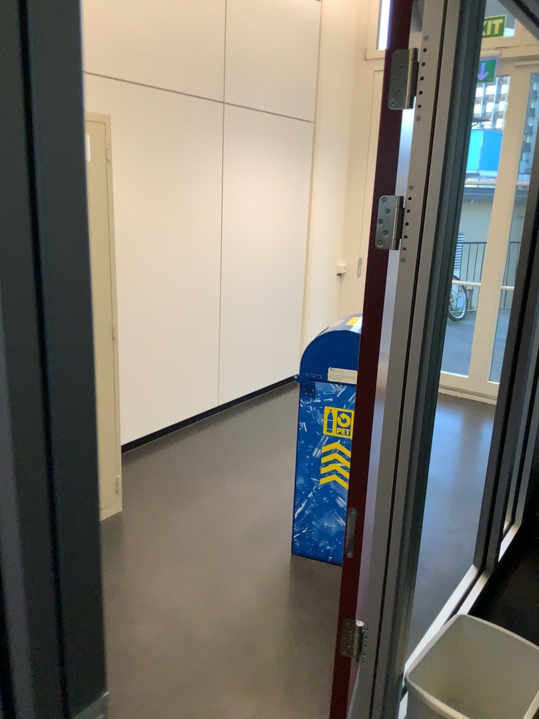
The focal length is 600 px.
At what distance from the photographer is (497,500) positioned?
2.42 meters

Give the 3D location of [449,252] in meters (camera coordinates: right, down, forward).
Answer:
(0.40, -0.22, 1.32)

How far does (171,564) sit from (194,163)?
7.78ft

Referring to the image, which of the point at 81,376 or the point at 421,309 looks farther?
the point at 421,309

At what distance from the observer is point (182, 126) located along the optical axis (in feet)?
11.8

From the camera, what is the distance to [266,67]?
4.13 metres

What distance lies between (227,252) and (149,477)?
1657 mm

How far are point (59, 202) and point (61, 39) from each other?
5.3 inches

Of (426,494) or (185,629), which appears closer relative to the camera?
(185,629)

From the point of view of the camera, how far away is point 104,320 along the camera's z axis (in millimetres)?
2633

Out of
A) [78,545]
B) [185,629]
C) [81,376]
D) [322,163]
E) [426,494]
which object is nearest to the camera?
[81,376]

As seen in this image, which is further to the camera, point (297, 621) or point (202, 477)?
point (202, 477)

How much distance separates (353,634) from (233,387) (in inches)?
118

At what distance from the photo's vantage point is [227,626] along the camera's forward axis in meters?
2.25

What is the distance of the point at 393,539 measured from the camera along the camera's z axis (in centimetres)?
150

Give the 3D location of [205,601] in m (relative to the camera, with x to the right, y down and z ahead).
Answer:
(-0.25, 0.99, 2.38)

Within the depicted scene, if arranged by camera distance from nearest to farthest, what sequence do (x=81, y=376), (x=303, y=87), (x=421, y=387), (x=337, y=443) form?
(x=81, y=376)
(x=421, y=387)
(x=337, y=443)
(x=303, y=87)

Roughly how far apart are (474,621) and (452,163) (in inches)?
59.0

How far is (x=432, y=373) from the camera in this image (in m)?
1.41

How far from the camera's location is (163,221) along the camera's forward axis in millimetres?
3578

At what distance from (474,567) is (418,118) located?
1770 mm

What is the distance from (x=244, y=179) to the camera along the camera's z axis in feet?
13.7

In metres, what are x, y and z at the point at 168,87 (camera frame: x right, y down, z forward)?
(-0.57, -1.52, 3.44)
